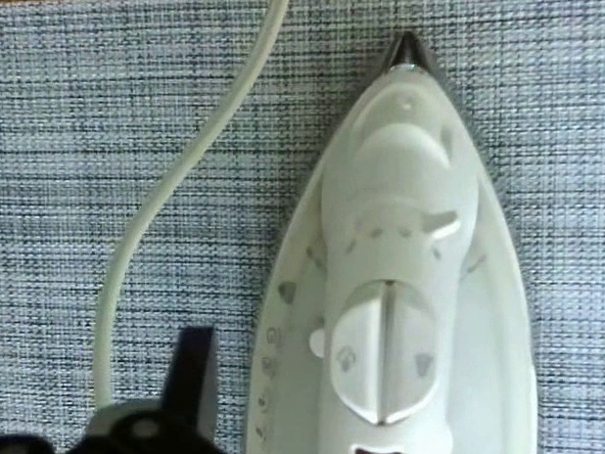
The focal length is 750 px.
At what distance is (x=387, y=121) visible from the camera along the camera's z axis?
0.832ft

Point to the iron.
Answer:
(489,345)

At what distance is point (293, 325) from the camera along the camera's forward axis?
0.271 m

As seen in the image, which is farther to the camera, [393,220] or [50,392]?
[50,392]

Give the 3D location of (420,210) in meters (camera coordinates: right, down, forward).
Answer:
(0.038, -0.005, 0.243)

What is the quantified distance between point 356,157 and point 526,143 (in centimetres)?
7.2

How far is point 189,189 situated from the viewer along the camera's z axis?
31.5cm

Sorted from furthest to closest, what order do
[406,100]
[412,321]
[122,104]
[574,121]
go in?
1. [122,104]
2. [574,121]
3. [406,100]
4. [412,321]

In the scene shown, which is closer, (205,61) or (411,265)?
(411,265)

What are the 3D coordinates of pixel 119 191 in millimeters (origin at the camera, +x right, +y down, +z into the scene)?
(-79, -15, 321)

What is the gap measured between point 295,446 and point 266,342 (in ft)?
0.129

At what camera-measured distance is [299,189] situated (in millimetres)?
307

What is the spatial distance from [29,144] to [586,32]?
9.03 inches

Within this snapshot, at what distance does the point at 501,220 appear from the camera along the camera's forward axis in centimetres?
26.2

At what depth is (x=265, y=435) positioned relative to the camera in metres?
0.276

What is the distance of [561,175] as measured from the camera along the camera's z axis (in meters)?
0.284

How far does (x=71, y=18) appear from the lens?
0.317m

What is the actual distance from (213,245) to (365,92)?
95 millimetres
